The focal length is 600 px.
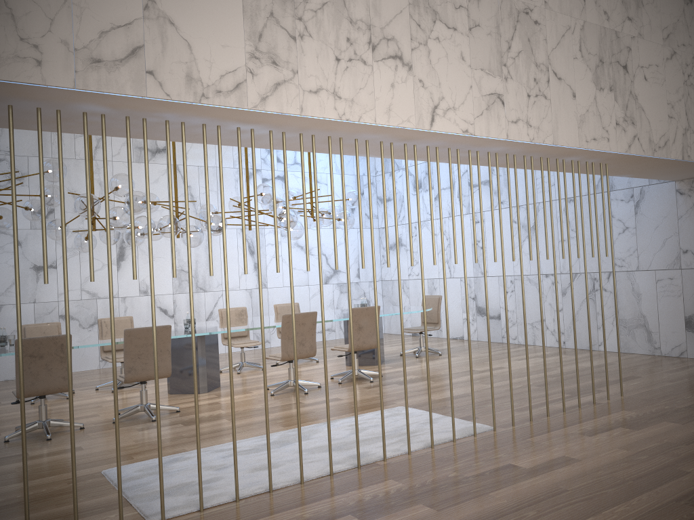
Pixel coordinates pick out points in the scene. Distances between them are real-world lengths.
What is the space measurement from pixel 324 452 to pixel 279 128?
2547 millimetres

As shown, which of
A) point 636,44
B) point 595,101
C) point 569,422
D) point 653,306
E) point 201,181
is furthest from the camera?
point 201,181

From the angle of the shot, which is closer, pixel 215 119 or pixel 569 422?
pixel 215 119

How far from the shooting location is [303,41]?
4021 millimetres

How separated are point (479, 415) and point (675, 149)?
144 inches

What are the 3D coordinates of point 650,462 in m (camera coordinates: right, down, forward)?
(2.11, 1.42, 4.19)

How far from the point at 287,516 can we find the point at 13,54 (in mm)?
2959

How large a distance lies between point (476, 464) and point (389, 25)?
328 centimetres

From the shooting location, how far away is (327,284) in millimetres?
13435

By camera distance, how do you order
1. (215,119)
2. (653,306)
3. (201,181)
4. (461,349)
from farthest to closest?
(201,181), (461,349), (653,306), (215,119)

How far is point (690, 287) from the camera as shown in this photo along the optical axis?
8365 millimetres

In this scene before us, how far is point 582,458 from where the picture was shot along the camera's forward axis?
4.37 metres

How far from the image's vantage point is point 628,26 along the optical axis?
6.22 m

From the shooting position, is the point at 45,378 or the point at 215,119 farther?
the point at 45,378

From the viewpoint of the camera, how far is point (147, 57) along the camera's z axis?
11.3 feet

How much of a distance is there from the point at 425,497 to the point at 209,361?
4.74 metres

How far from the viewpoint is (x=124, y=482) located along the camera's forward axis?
4.36 m

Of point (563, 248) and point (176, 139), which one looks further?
point (563, 248)

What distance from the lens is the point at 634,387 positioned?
668cm

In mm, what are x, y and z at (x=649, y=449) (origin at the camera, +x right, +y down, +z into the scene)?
(2259, 1414, 4487)

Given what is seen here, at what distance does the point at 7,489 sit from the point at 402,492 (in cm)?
287

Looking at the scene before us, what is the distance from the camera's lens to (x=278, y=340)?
41.6 ft

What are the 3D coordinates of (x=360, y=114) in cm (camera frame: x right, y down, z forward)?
(10, -103, 426)
